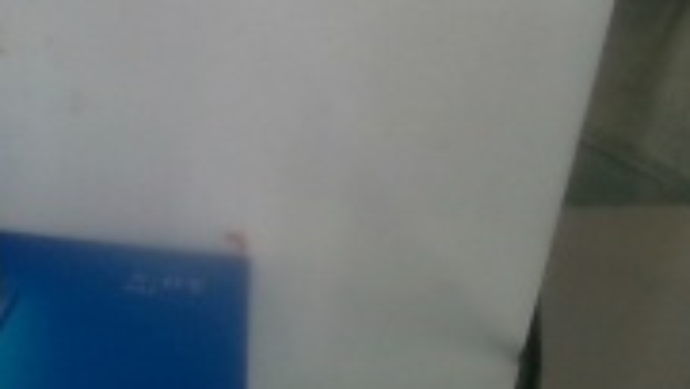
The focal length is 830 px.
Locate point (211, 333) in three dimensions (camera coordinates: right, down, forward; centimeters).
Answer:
(-5.2, 5.3, 32.5)

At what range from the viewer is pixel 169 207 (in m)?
0.369

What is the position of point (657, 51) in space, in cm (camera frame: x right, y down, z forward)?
(17.6, -8.2, 47.6)

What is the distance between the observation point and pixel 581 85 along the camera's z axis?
0.367m

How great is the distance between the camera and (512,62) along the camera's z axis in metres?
0.358

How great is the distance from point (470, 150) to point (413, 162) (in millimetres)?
26

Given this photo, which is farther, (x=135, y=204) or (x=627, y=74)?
(x=627, y=74)

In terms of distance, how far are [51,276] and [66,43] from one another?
0.315 ft

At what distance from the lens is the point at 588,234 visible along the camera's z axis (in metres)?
1.152

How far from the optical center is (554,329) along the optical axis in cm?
121.3

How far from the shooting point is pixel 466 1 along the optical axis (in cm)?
34.4

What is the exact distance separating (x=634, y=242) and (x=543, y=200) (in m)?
0.834

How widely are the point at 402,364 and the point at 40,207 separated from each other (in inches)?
7.38

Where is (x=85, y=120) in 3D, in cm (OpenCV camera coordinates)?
(-11.1, -3.2, 34.8)

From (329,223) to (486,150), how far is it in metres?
0.077

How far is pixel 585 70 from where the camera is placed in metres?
0.364

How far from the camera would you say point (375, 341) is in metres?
0.411

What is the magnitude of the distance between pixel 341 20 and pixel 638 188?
25.7 cm

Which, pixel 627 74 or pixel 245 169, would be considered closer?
pixel 245 169

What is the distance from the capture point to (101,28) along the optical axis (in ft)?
1.087
